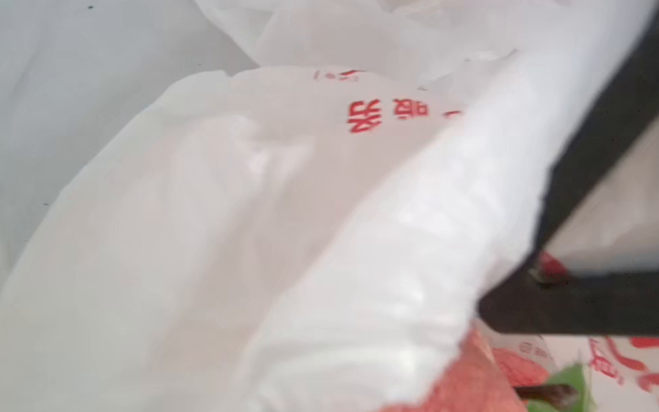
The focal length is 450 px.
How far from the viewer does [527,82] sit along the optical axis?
0.219 ft

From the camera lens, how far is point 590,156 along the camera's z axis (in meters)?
0.07

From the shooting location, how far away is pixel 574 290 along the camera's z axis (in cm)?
8.2

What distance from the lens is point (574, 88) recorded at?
0.223 feet

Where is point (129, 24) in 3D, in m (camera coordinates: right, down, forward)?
(-0.109, -0.094, 0.268)

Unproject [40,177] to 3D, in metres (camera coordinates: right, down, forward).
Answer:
(-0.141, -0.013, 0.242)

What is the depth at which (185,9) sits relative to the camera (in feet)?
0.90

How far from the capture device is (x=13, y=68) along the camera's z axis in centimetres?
25.6

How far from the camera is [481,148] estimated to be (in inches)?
2.64

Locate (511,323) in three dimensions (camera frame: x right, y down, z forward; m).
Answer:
(0.040, 0.024, 0.094)

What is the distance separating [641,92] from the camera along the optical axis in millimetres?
65

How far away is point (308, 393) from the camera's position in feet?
0.24
